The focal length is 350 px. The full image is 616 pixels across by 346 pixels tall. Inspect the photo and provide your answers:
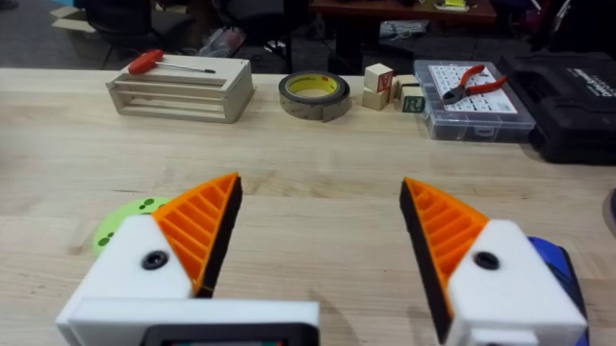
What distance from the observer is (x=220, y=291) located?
1.025 feet

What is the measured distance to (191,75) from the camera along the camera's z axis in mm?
518

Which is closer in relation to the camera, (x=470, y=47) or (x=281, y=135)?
(x=281, y=135)

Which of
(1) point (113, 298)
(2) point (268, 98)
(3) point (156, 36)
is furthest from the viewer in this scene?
(3) point (156, 36)

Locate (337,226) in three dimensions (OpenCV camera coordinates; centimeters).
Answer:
(2.6, 6.2, 36.9)

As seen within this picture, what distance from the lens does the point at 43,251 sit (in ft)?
1.14

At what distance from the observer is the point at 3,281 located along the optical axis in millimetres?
321

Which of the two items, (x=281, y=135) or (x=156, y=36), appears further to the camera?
(x=156, y=36)

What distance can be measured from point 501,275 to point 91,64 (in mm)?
3284

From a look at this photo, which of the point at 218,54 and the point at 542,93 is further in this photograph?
the point at 218,54

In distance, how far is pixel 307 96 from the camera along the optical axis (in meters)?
0.53

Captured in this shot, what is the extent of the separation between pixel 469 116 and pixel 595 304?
24.9 cm

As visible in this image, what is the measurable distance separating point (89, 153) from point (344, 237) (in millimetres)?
357

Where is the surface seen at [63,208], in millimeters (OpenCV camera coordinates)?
(-277, 45, 390)

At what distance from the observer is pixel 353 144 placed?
477 mm

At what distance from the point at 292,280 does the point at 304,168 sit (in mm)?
157

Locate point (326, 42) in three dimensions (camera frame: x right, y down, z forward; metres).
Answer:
(0.125, -1.086, 3.057)

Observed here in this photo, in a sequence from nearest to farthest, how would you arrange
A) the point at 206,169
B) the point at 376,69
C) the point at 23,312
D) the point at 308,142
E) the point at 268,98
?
the point at 23,312, the point at 206,169, the point at 308,142, the point at 376,69, the point at 268,98

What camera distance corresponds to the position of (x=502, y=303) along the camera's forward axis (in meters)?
0.11

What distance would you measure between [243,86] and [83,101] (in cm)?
26.8

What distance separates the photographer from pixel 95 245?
1.089 feet

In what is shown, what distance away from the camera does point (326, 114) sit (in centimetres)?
51.7

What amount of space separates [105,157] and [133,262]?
15.77 inches
